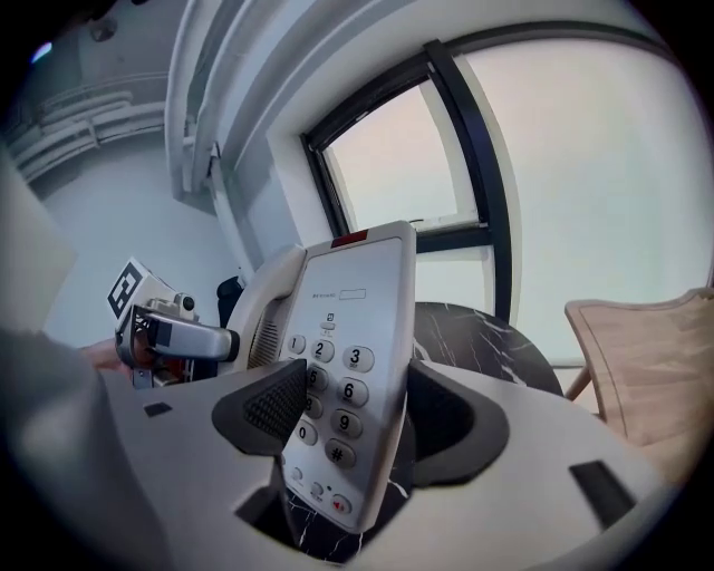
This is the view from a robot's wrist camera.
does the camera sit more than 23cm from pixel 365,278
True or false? false
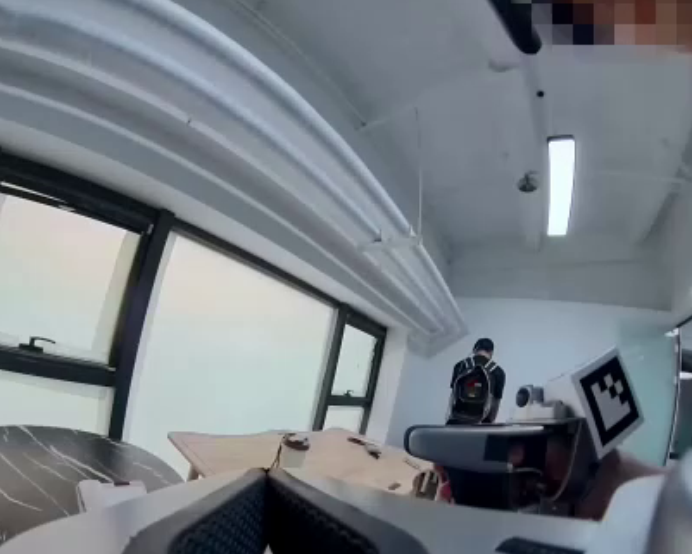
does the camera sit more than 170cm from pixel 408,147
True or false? true
